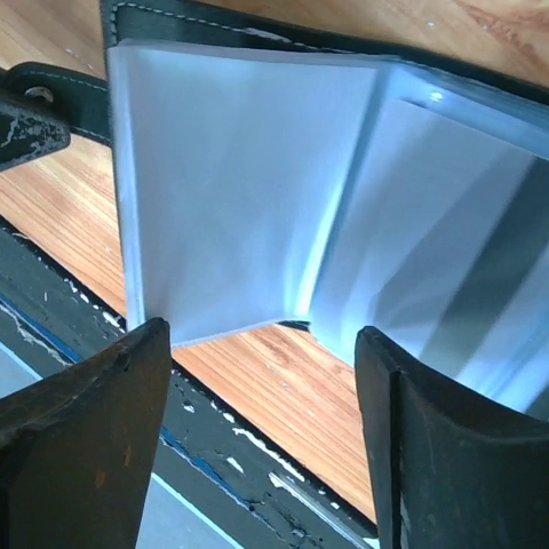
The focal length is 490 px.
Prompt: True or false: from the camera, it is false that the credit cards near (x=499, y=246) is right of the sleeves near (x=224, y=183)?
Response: false

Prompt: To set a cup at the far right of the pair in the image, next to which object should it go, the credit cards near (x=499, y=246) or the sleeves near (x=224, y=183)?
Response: the credit cards

